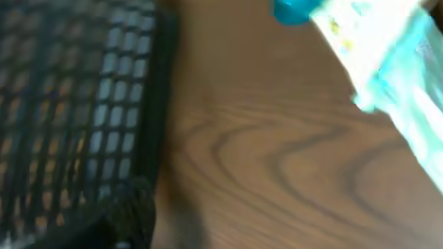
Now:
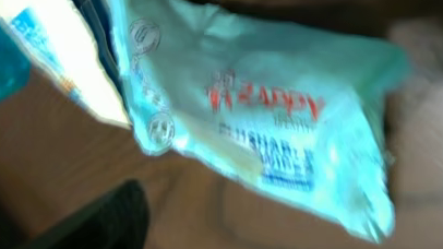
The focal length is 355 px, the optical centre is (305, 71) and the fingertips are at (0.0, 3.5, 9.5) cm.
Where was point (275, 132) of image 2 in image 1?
out of view
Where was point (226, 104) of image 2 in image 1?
out of view
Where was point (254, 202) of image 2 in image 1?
[407, 174]
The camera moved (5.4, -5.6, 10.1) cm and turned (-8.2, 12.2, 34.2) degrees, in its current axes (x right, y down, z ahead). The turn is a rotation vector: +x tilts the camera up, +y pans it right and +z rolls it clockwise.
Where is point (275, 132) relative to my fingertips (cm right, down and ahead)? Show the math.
Same point in image 1: out of view, so can't triangulate
Depth by eye ≈ 11.0 cm
Right of the camera = (x - centre x) * depth / focal length = (275 - 305) * 11.0 / 355 = -0.9 cm
Down from the camera = (y - centre y) * depth / focal length = (132 - 71) * 11.0 / 355 = 1.9 cm
From the fingertips = (right, down, depth) - fingertips = (-0.9, 1.9, 11.0) - (0.0, 3.5, 9.5) = (-0.9, -1.6, 1.5) cm
Is that point where the fingertips would close? no
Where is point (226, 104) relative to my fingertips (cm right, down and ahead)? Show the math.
Same point in image 1: out of view, so can't triangulate
Depth by eye ≈ 11.7 cm
Right of the camera = (x - centre x) * depth / focal length = (226 - 305) * 11.7 / 355 = -2.6 cm
Down from the camera = (y - centre y) * depth / focal length = (104 - 71) * 11.7 / 355 = 1.1 cm
From the fingertips = (right, down, depth) - fingertips = (-2.6, 1.1, 11.7) - (0.0, 3.5, 9.5) = (-2.6, -2.4, 2.2) cm
Is that point where the fingertips would close? no
